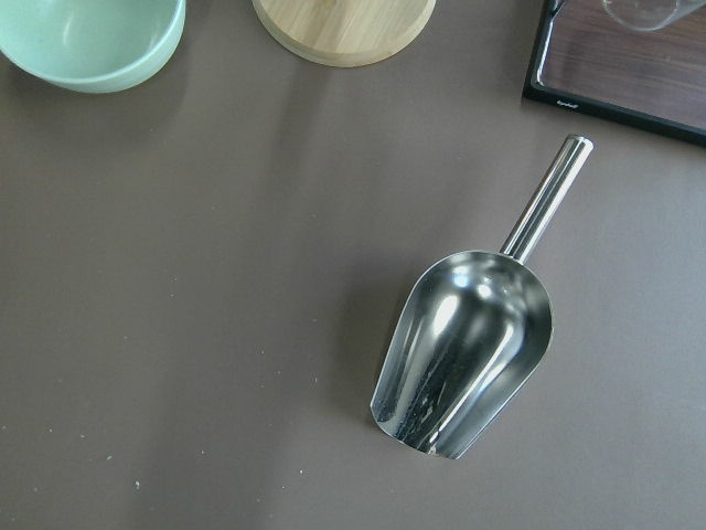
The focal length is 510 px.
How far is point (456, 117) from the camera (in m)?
0.39
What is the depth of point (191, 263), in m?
0.37
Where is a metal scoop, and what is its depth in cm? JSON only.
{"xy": [463, 353], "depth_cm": 34.6}
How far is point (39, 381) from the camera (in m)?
0.36
